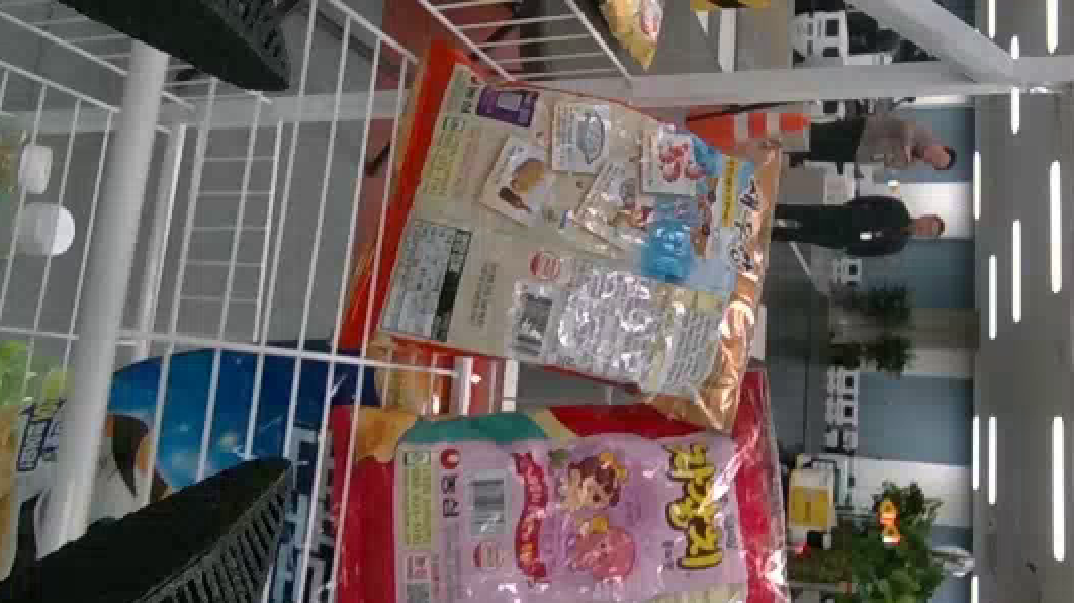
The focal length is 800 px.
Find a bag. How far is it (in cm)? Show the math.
Location: (555, 567)
Edges: (340, 584), (782, 547)
Size in the image = √((782 − 340)² + (584 − 547)²) = 444 px
Actual size ≈ 22.7 cm
Distance = focal length × actual size / size in the image = 800 × 22.7 / 444 = 40.9 cm
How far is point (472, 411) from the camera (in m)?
0.498
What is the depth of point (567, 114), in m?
0.419
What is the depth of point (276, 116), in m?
0.575
